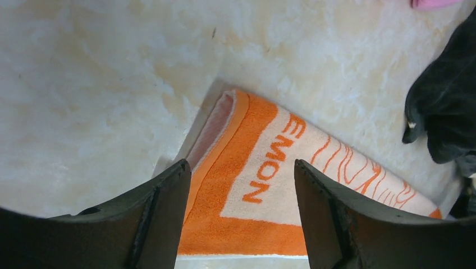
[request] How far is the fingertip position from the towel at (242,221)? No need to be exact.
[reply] ~14 cm.
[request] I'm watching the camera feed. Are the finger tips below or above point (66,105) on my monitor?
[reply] Below.
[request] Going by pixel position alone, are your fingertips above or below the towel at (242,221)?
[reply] Above.
